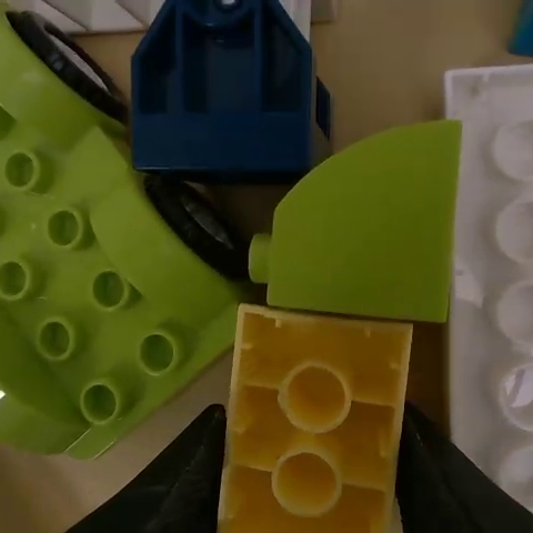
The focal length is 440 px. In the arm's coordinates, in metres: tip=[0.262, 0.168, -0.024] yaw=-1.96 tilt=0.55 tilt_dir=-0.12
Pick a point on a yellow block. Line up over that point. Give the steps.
Yellow block: pixel (321, 331)
Where the gripper would land: (309, 428)
Error right in the image ~ 0.006 m
Error up in the image ~ 0.023 m
Image right, in the arm's axes = (cos(yaw), sin(yaw)) = (cos(-1.96), sin(-1.96)) = (-0.379, -0.925)
Image up, in the arm's axes = (-sin(yaw), cos(yaw)) = (0.925, -0.379)
Move = error right * image right + error up * image up = 0.006 * (-0.379, -0.925) + 0.023 * (0.925, -0.379) = (0.019, -0.014) m
Goal = tip + move = (0.262, 0.168) + (0.019, -0.014) = (0.281, 0.154) m
Length of the move = sqrt(0.019**2 + (-0.014)**2) = 0.024 m
Lined up to begin with (within 0.02 m)? 0.024 >= 0.02, so no
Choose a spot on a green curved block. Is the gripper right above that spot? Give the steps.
Green curved block: pixel (370, 239)
Where the gripper would land: (309, 428)
Error right in the image ~ 0.015 m
Error up in the image ~ 0.038 m
Image right, in the arm's axes = (cos(yaw), sin(yaw)) = (cos(-1.96), sin(-1.96)) = (-0.379, -0.925)
Image up, in the arm's axes = (-sin(yaw), cos(yaw)) = (0.925, -0.379)
Move = error right * image right + error up * image up = 0.015 * (-0.379, -0.925) + 0.038 * (0.925, -0.379) = (0.029, -0.028) m
Goal = tip + move = (0.262, 0.168) + (0.029, -0.028) = (0.291, 0.140) m
Length of the move = sqrt(0.029**2 + (-0.028)**2) = 0.040 m
Lined up (within 0.02 m)? 0.040 >= 0.02, so no
